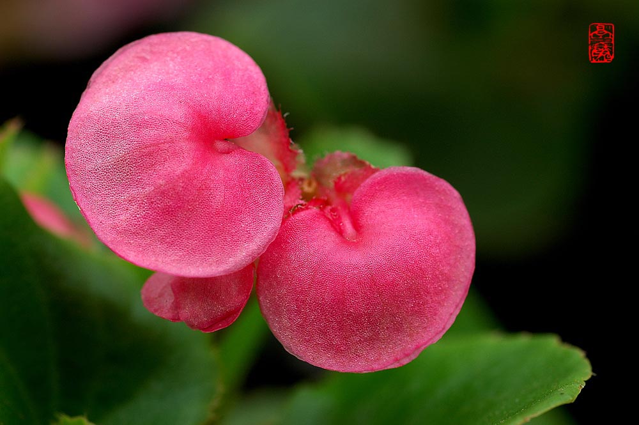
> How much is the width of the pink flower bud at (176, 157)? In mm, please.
Around 12 mm.
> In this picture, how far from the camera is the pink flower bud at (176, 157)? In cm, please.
Around 5.0 cm.
